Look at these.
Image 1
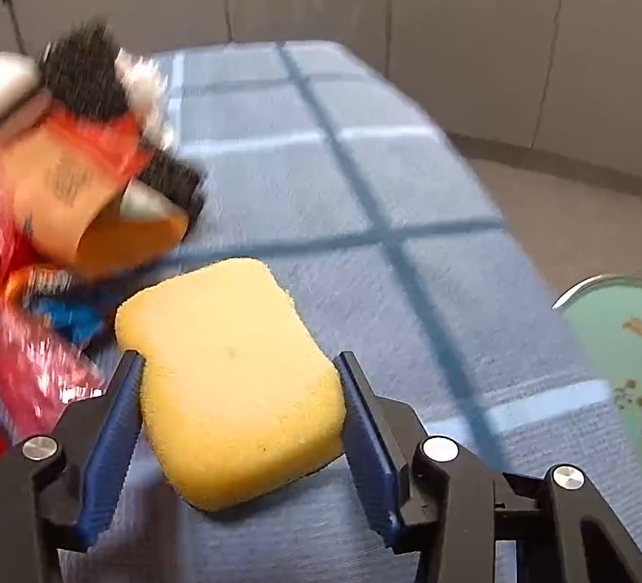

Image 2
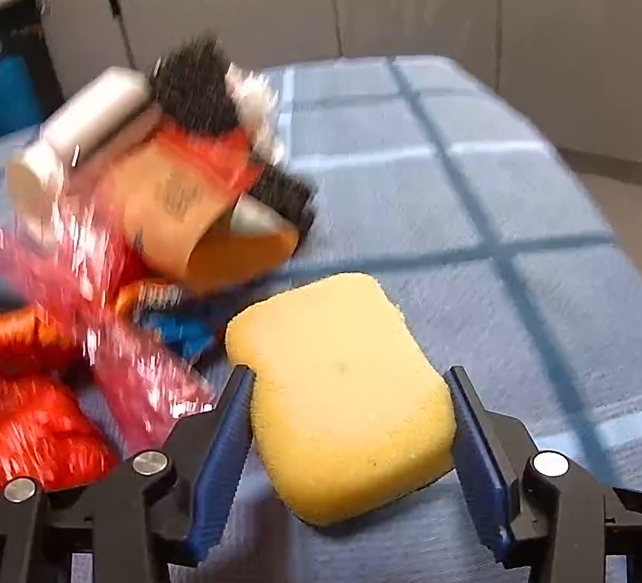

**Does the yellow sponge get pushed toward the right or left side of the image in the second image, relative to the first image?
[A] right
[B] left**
A

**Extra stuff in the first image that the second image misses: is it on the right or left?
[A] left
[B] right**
B

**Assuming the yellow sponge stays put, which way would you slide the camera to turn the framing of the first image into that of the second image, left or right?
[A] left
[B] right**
A

